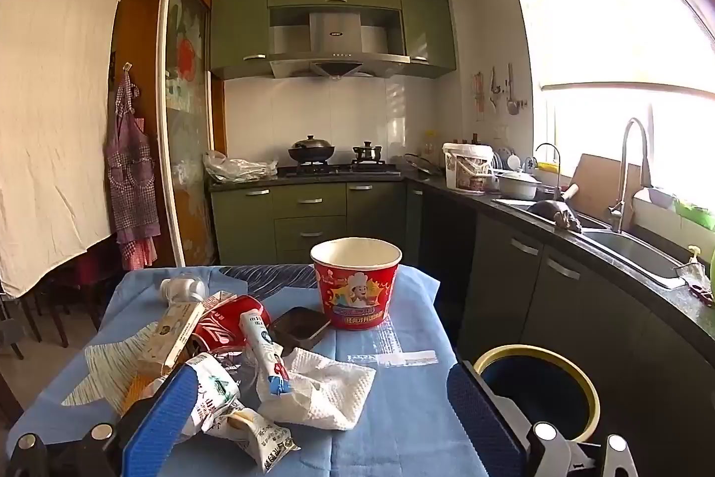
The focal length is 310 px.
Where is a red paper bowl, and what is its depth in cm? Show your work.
Position in the image: (355, 282)
Edges: (318, 283), (393, 283)
Size in pixels = 393 - 318 = 75 px
Real size ≈ 10.8 cm
Distance = focal length × real size / size in pixels = 310 × 10.8 / 75 = 44.6 cm
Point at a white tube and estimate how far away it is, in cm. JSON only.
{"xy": [264, 347], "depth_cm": 33.1}
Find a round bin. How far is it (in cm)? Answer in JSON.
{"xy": [538, 391], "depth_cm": 42.8}
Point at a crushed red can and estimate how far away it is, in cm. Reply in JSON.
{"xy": [226, 326], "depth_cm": 39.4}
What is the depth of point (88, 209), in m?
1.04
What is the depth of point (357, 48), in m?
1.67
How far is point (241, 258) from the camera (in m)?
2.06
